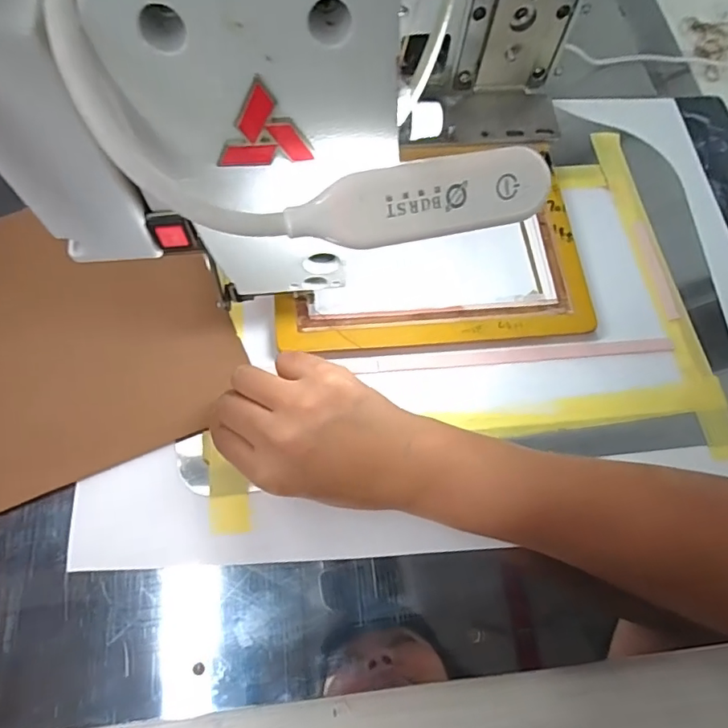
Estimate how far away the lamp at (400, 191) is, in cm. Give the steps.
Endpoints: (284, 223), (550, 174)
Actual span ≈ 10.8 cm
Span in the image = sqrt((550 - 284)^2 + (223 - 174)^2) = 270 px
Focal length ≈ 520 px
Distance = focal length * actual span / span in the image = 520 * 10.8 / 270 = 20.8 cm
